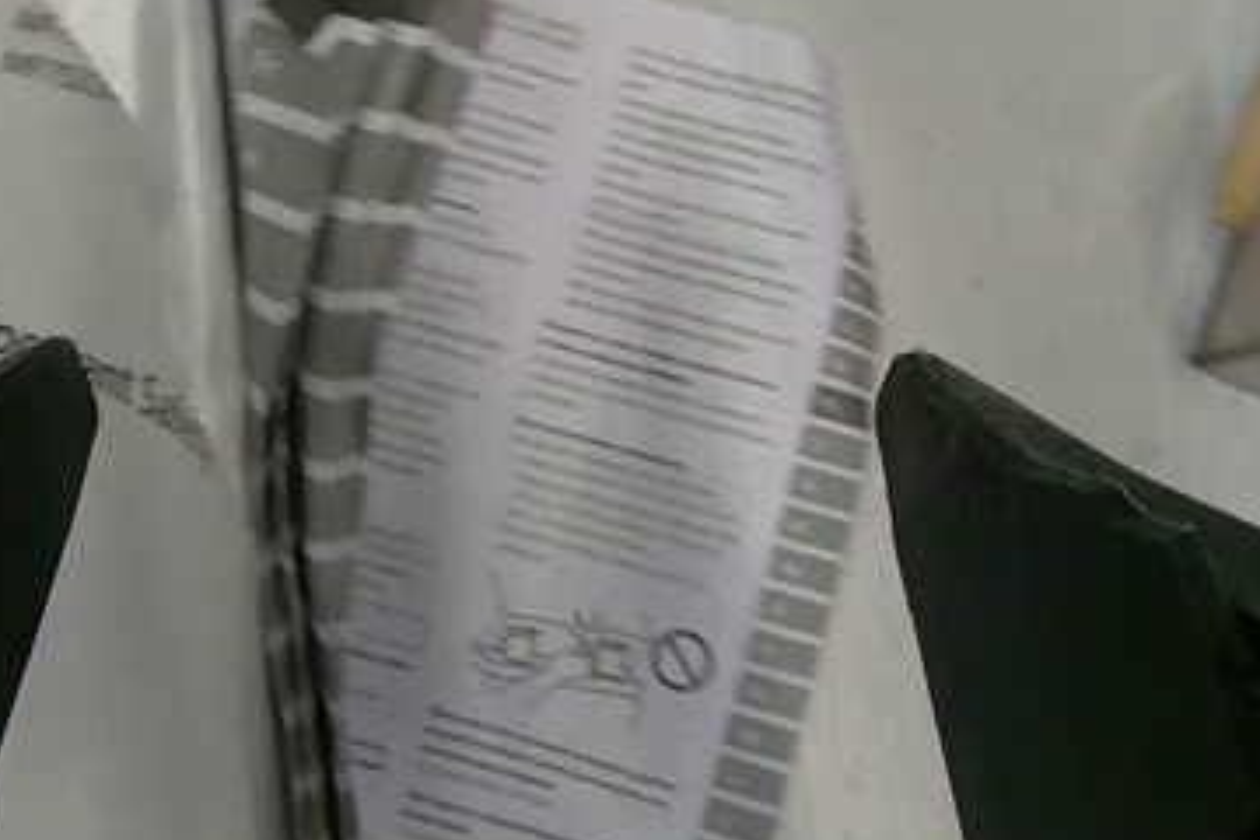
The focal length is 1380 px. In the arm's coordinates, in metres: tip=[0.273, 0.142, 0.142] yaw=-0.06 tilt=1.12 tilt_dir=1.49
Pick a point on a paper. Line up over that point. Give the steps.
Paper: at (631, 334)
Where the gripper would land: (481, 466)
Error right in the image: about 0.029 m
Error up in the image: about 0.027 m
Image right, in the arm's axes = (cos(yaw), sin(yaw)) = (cos(-0.06), sin(-0.06)) = (0.998, -0.060)
Image up, in the arm's axes = (-sin(yaw), cos(yaw)) = (0.060, 0.998)
Move = error right * image right + error up * image up = 0.029 * (0.998, -0.060) + 0.027 * (0.060, 0.998) = (0.031, 0.025) m
Goal = tip + move = (0.273, 0.142) + (0.031, 0.025) = (0.304, 0.167) m
Distance to move = sqrt(0.031^2 + 0.025^2) = 0.040 m
Lined up before moving (within 0.02 m)? 0.040 >= 0.02, so no
